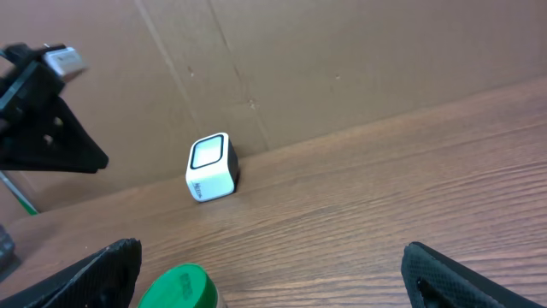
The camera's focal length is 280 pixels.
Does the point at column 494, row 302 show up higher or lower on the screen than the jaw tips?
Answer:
Lower.
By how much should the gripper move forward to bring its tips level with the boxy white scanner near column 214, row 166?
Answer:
39.5 cm.
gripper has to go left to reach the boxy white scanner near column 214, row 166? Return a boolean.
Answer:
True
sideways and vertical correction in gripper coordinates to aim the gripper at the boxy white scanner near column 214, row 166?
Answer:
Left 11.1 cm; down 17.1 cm.
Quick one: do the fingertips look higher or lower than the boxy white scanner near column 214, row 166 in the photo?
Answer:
Lower.
